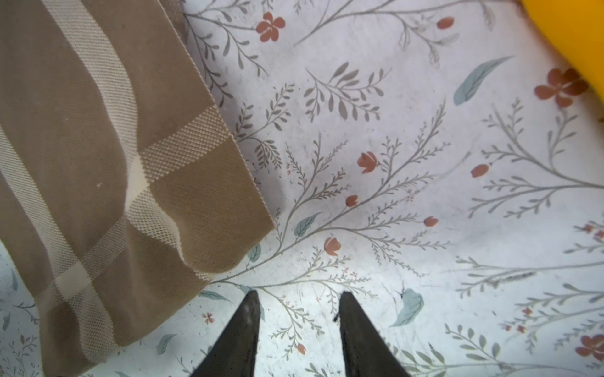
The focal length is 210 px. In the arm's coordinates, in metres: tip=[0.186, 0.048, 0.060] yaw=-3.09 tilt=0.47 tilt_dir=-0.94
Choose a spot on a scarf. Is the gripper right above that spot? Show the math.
Scarf: pixel (98, 163)
Where the gripper would land: (321, 257)
Offset right in the image: about -0.164 m
Offset up in the image: about 0.060 m
Image right, in the arm's axes = (cos(yaw), sin(yaw)) = (cos(-3.09), sin(-3.09)) = (-0.999, -0.052)
Image up, in the arm's axes = (-sin(yaw), cos(yaw)) = (0.052, -0.999)
Move = offset right * image right + offset up * image up = -0.164 * (-0.999, -0.052) + 0.060 * (0.052, -0.999) = (0.167, -0.051) m
Goal = tip + move = (0.186, 0.048) + (0.167, -0.051) = (0.353, -0.003) m
Length of the move = sqrt(0.167^2 + (-0.051)^2) = 0.175 m
Lined up (within 0.02 m)? 0.175 >= 0.02, so no
